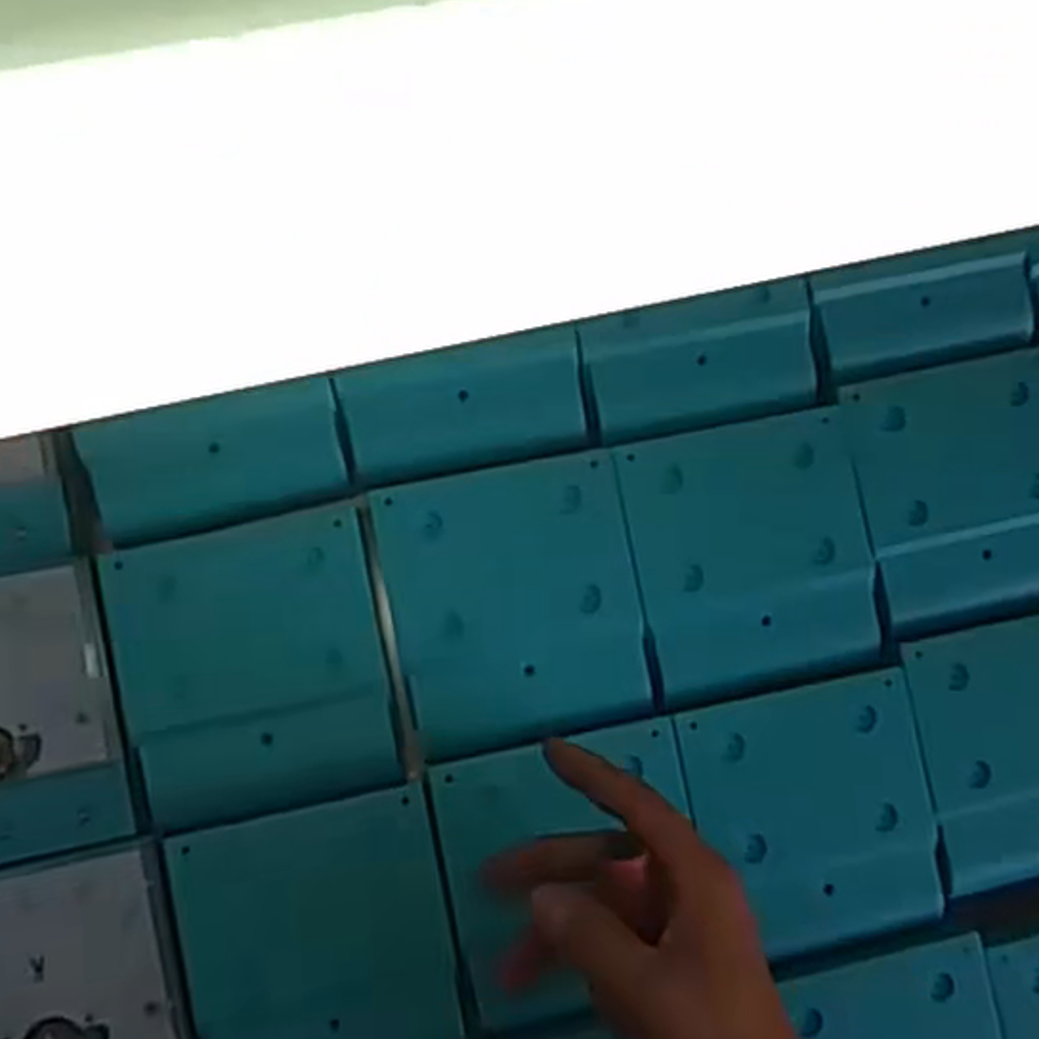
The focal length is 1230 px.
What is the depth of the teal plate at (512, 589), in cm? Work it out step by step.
Edges: (487, 470), (542, 739)
True size ~ 11.3 cm
Apparent size = sqrt((542 - 487)**2 + (739 - 470)**2) = 275 px
Depth = focal length * true size / apparent size = 1230 * 11.3 / 275 = 50.5 cm
